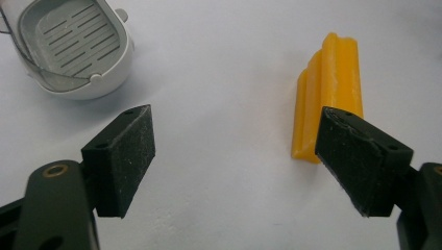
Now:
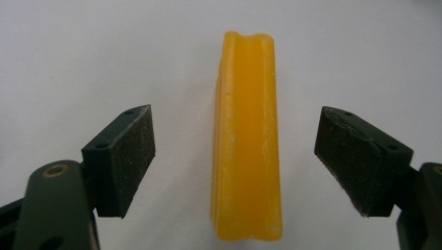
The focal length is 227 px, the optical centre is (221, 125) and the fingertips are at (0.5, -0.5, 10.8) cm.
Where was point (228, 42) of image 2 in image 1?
[330, 40]
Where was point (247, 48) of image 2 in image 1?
[342, 44]
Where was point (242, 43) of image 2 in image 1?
[338, 41]
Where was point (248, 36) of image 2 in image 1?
[342, 38]
